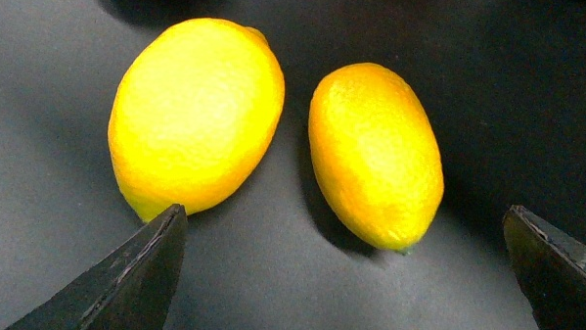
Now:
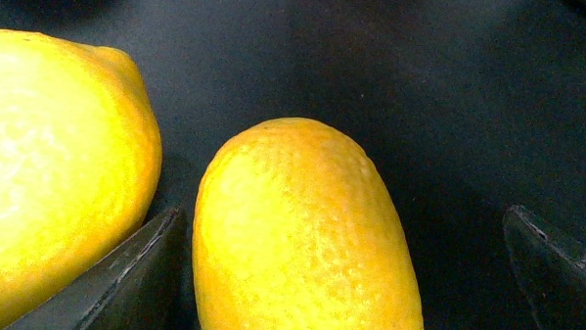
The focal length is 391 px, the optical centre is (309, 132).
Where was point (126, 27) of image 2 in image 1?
[236, 17]
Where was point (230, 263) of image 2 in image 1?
[338, 128]
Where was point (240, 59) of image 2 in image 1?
[312, 35]
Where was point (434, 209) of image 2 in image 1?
[449, 126]
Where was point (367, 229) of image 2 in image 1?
[408, 110]
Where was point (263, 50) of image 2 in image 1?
[327, 28]
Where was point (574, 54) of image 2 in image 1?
[550, 22]
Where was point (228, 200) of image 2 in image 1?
[333, 99]
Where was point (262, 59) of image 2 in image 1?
[327, 34]
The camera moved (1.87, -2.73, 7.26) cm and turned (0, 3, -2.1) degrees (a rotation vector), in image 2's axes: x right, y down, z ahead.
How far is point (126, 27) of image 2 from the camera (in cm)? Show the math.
In image 1: (236, 17)
Lens distortion: small
Corrected for the turn = (236, 17) rotated by (0, -3, 2.1) degrees = (219, 13)
Parallax in x = 219 - 126 = 93 px
Pixels from centre = 219 - 309 = -90 px
Depth = (focal length · move right - pixels from centre · move ahead) / parallax = (391 · 1.87 - (-90) · 7.26) / 93 = (731.17 - (-653.4)) / 93 = 1384.57 / 93 = 14.9 cm
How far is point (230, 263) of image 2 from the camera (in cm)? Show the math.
In image 1: (338, 128)
Lens distortion: small
Corrected for the turn = (338, 128) rotated by (0, -3, 2.1) degrees = (318, 129)
Parallax in y = 129 - 263 = -134 px
Pixels from centre = 129 - 132 = -3 px
Depth = (focal length · move down - pixels from centre · move ahead) / parallax = (391 · (-2.73) - (-3) · 7.26) / (-134) = (-1067.43 - (-21.78)) / (-134) = -1045.65 / (-134) = 7.8 cm
